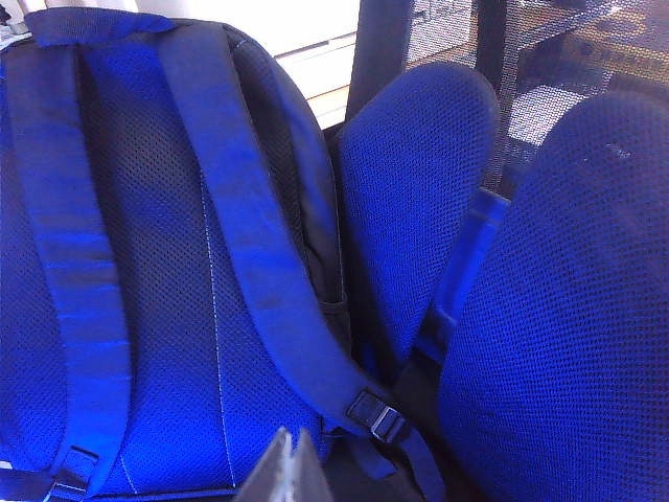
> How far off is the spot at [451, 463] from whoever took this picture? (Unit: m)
0.489m
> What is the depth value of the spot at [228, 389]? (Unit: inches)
15.0in
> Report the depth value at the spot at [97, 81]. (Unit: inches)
15.7in
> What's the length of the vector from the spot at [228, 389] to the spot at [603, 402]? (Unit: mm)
267mm
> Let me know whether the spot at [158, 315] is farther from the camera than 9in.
Yep
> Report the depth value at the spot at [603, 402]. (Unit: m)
0.290m
